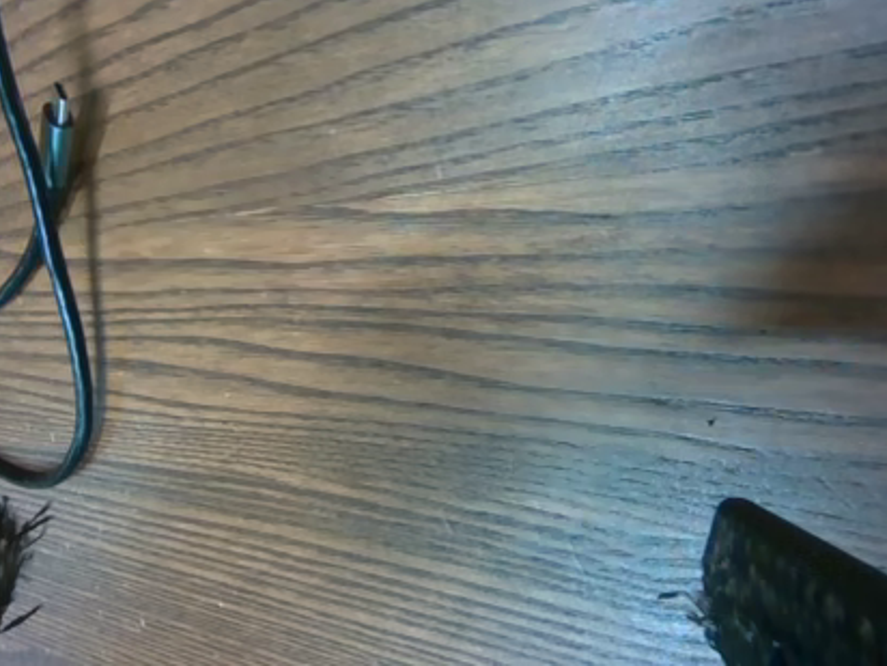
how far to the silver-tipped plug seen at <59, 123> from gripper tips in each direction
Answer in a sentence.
For the tool tip to get to the silver-tipped plug seen at <59, 123>, move it 85 mm left, 30 mm up and 116 mm forward.
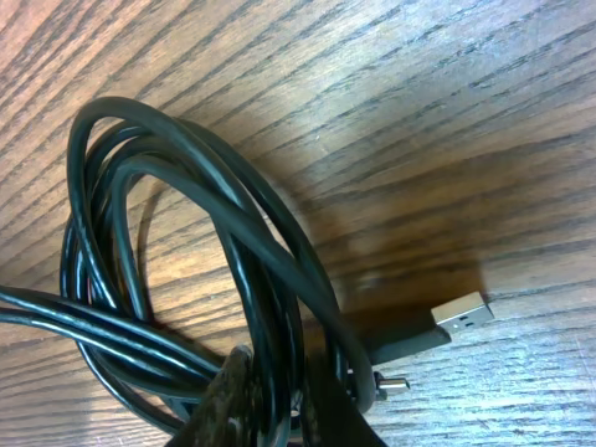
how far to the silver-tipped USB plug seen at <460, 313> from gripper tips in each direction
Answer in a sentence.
For the tool tip to get to the silver-tipped USB plug seen at <460, 313>, move it 46 mm right, 5 mm up and 15 mm forward.
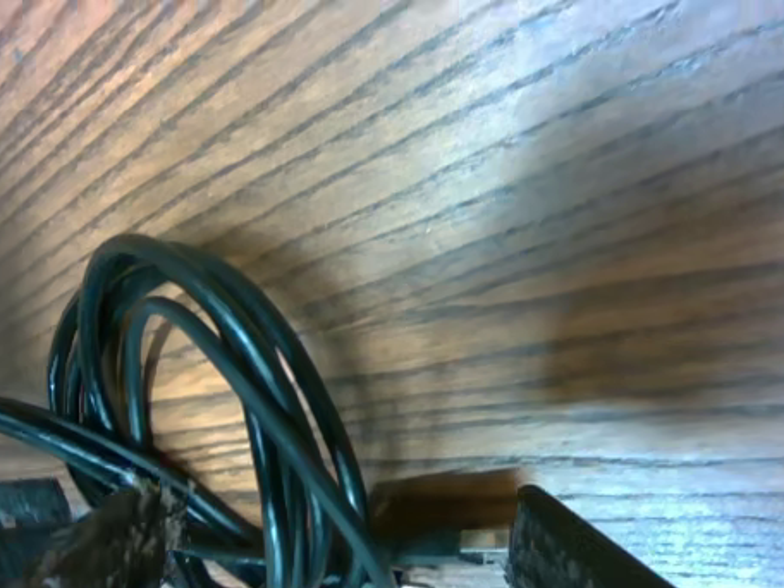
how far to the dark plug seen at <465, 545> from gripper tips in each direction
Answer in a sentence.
For the tool tip to get to the dark plug seen at <465, 545>, move it 28 mm right, 35 mm down and 25 mm forward.
